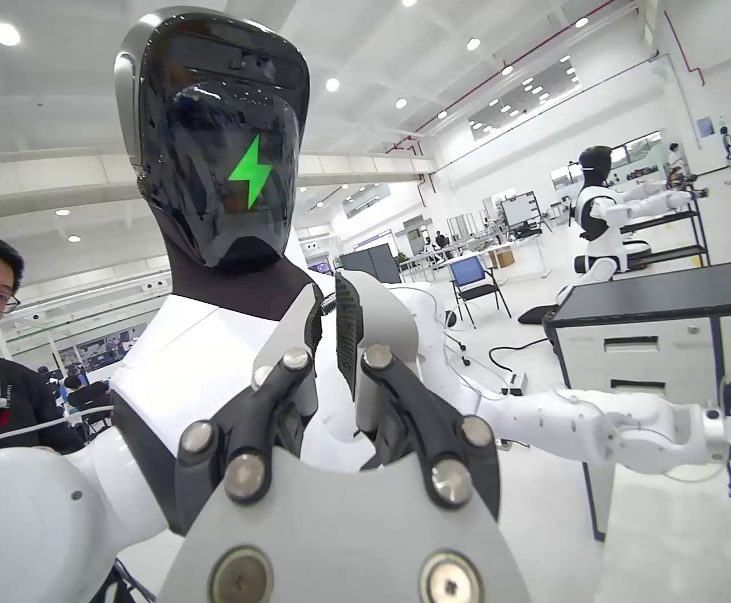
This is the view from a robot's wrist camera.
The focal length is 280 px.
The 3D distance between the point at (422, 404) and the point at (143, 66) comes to 0.9 feet.
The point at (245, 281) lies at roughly 1.0 feet from the camera.
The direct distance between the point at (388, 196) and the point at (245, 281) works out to 21.7 feet.
